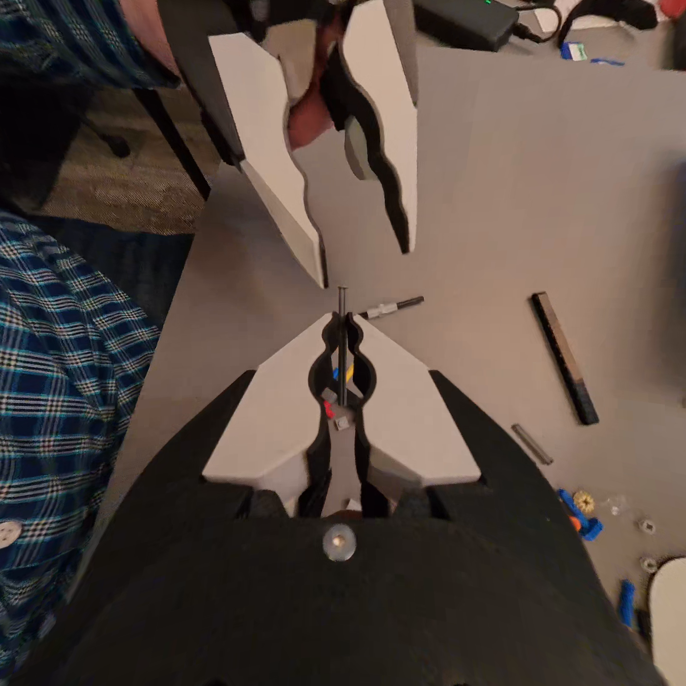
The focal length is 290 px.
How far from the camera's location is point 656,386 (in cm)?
21.4

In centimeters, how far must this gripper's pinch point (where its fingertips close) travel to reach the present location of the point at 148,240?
25.8

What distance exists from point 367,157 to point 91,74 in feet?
0.806

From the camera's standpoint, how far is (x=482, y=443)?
72 millimetres

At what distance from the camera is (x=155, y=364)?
0.221 meters

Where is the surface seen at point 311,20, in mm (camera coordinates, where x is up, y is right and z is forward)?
(140, -14, 125)

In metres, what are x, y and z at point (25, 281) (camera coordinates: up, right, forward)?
(0.040, -0.206, 0.187)

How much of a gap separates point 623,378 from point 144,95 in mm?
745

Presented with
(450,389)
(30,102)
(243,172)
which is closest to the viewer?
(450,389)

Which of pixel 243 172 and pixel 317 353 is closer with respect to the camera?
pixel 317 353

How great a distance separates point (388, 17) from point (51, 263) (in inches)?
11.39

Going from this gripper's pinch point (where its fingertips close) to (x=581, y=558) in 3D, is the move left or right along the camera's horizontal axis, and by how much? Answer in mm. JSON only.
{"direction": "right", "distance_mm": 42}

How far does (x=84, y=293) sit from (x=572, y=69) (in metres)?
0.516

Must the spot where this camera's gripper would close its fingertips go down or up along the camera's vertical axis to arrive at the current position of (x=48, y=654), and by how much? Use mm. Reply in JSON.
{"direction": "down", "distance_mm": 59}

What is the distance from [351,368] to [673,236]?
300 millimetres

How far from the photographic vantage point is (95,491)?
0.650 feet

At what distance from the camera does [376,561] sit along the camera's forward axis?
4.7 cm

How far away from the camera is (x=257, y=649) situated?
0.127 ft

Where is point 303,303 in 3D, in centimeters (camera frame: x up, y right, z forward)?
(3.2, -3.2, 23.4)

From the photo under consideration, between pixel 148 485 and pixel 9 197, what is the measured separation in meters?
1.658

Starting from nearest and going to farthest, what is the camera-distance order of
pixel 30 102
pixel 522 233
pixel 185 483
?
pixel 185 483 → pixel 522 233 → pixel 30 102

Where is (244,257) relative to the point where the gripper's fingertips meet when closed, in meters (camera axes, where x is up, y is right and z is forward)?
(0.058, -0.085, 0.093)

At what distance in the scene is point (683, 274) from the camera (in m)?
0.238

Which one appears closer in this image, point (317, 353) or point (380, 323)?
point (317, 353)

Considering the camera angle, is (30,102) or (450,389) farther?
(30,102)

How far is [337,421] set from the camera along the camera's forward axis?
207mm

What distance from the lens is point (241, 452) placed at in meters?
0.068
